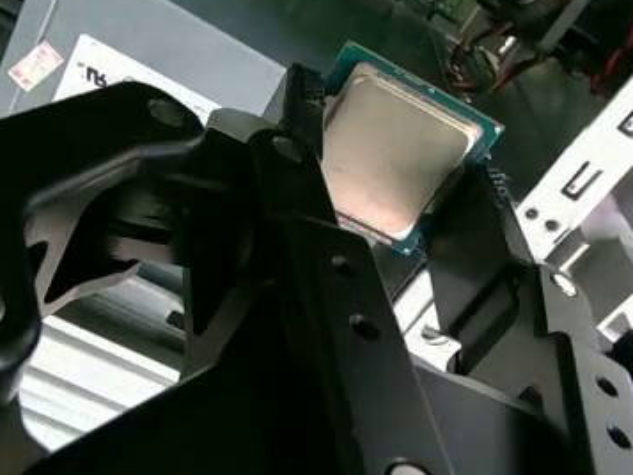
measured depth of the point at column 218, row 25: 18.4 centimetres
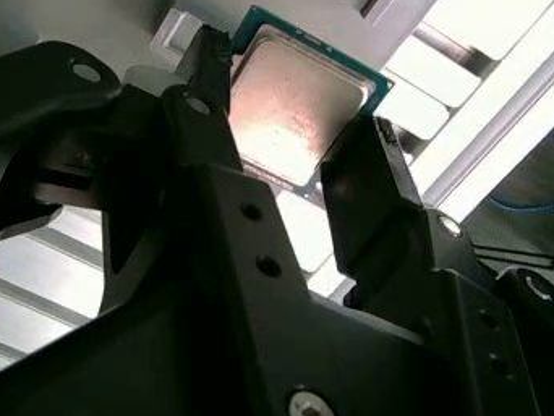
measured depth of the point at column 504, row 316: 9.9 centimetres
